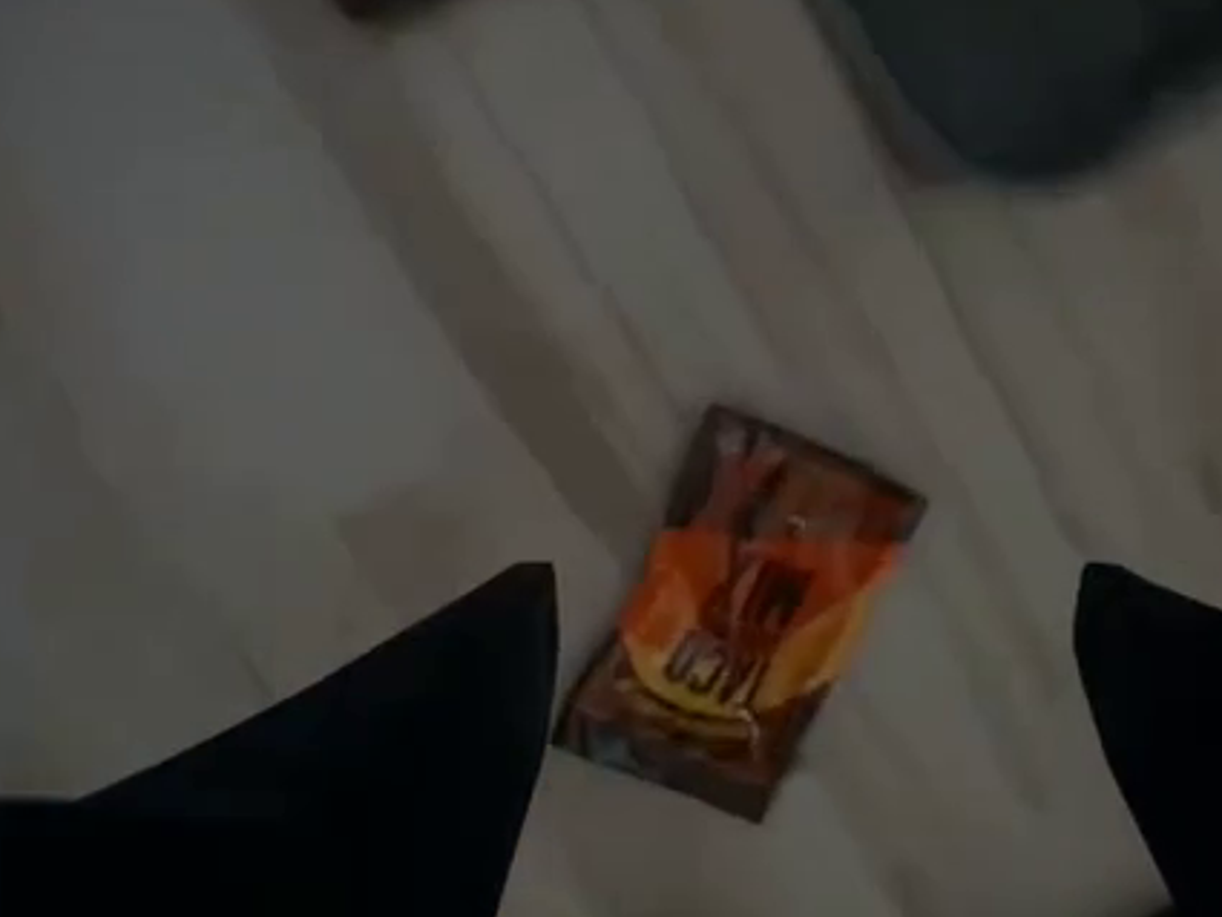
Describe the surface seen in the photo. It is a pale, wood-look surface with long plank-like streaks.
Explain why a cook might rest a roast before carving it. Resting lets the juices settle so that less liquid runs out when the meat is cut.
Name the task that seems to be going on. Picking up a taco packet
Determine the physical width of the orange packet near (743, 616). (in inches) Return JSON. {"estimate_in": 2.9}
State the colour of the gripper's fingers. The gripper's fingers are black.
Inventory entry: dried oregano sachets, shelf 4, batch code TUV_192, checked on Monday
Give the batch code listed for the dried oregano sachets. The batch code is TUV_192.
